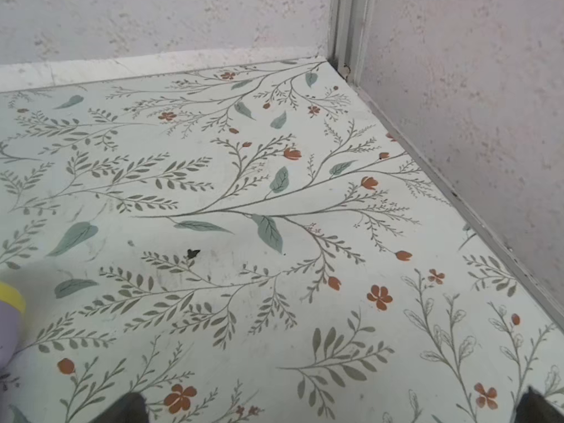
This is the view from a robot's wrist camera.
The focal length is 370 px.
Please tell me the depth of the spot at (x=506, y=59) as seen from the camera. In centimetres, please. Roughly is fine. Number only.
29
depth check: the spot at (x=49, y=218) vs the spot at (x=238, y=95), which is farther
spot at (x=238, y=95)
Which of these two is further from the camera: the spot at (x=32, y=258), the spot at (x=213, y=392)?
spot at (x=32, y=258)
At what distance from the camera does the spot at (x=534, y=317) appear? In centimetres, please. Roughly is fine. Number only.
23
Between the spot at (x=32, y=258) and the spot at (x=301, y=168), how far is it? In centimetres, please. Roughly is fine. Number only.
20
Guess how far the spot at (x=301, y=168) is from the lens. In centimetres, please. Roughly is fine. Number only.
33
